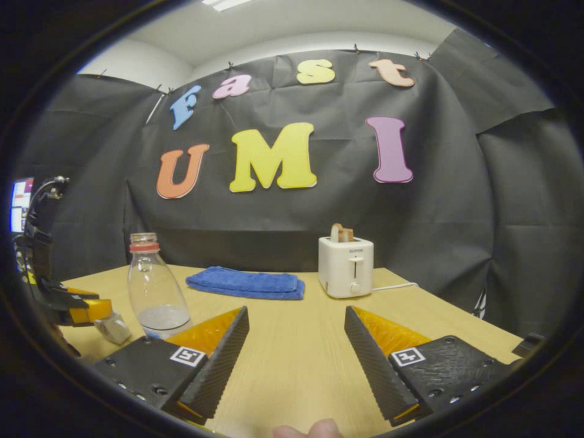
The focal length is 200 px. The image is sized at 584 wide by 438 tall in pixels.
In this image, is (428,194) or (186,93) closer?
(428,194)

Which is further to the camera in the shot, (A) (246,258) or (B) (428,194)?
(A) (246,258)

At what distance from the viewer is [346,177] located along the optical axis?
2.073ft

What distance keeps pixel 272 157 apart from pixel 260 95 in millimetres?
419

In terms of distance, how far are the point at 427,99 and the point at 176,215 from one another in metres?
1.271

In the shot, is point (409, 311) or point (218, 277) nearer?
point (409, 311)

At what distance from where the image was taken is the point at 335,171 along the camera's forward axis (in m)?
0.645

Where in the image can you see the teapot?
(114, 329)

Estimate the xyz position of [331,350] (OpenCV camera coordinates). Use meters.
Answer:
(0.058, 0.229, 0.231)

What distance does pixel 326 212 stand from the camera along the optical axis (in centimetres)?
65.1

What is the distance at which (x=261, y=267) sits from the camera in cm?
71.1

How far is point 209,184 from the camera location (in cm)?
73.9

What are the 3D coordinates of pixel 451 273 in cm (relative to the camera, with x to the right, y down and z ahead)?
(59.0, 22.7, 51.5)

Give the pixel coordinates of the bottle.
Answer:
(155, 298)

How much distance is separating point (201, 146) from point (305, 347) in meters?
0.916

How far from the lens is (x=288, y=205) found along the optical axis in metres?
0.678

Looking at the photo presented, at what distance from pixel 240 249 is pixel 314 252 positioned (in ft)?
0.904

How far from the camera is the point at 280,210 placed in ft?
2.238

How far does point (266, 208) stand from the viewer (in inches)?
27.14
